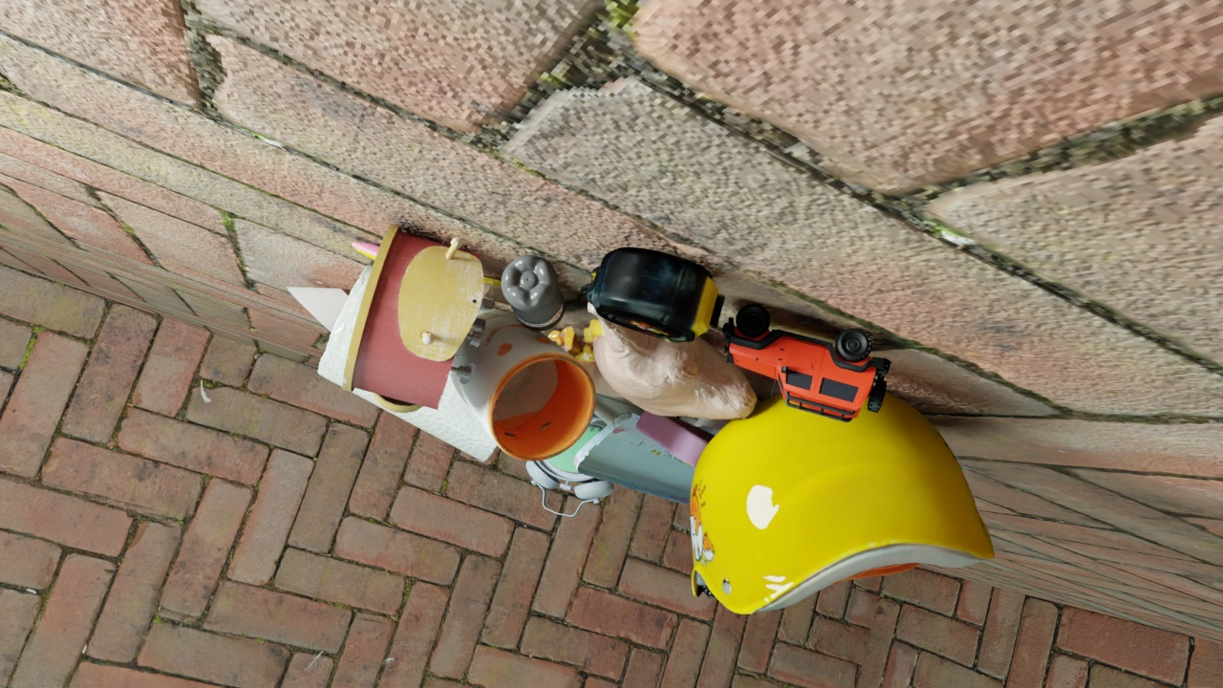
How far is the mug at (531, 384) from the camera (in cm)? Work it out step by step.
Endpoints: (459, 348), (581, 435)
Physical size: about 11.3 cm
Apparent size = sqrt((581 - 459)^2 + (435 - 348)^2) = 150 px
Focal length: about 880 px
Distance from the camera = focal length * physical size / apparent size = 880 * 11.3 / 150 = 66.3 cm
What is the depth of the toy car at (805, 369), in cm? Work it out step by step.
Endpoints: (721, 328), (889, 370)
Physical size: about 10.3 cm
Apparent size = sqrt((889 - 721)^2 + (370 - 328)^2) = 173 px
Distance from the camera = focal length * physical size / apparent size = 880 * 10.3 / 173 = 52.4 cm
